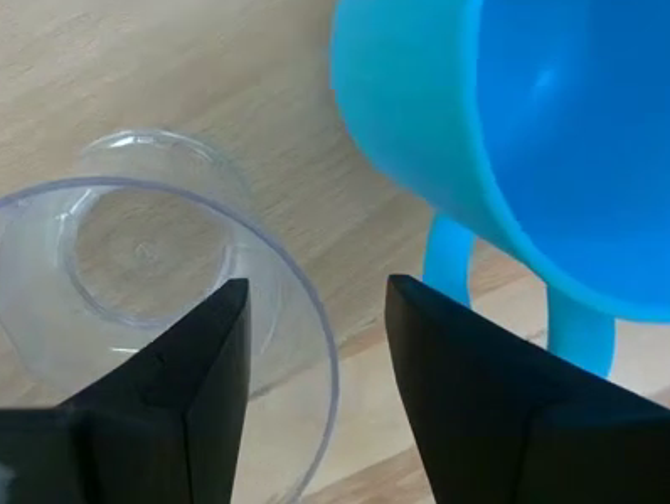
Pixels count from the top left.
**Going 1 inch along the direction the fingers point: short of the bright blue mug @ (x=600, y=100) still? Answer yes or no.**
Yes.

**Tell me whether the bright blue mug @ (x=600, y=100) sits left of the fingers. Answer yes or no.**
No.

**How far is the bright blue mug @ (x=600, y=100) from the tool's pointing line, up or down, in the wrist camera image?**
1.3 inches up.

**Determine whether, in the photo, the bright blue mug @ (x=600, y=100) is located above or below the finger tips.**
Above.

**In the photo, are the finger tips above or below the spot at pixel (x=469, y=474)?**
Above.

